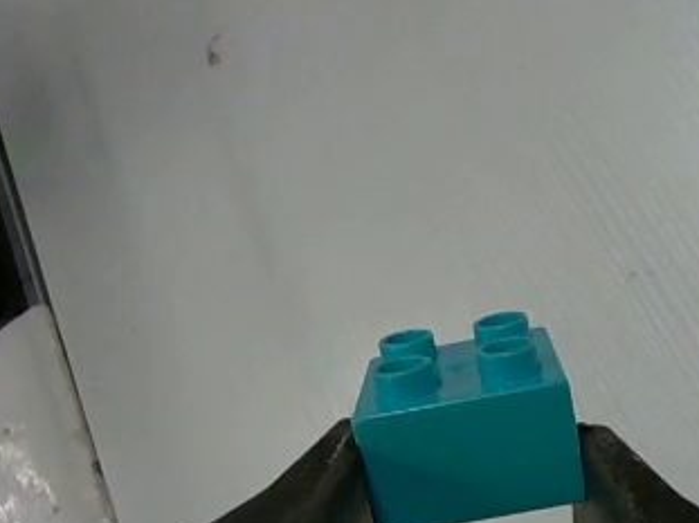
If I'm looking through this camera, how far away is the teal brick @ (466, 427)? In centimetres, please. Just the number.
12.5
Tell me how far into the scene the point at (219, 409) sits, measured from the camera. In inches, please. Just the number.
16.2
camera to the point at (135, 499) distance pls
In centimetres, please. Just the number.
42.1
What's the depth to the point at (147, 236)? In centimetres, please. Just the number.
46.1
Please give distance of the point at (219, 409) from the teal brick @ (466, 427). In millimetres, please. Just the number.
299
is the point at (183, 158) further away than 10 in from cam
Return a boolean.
true
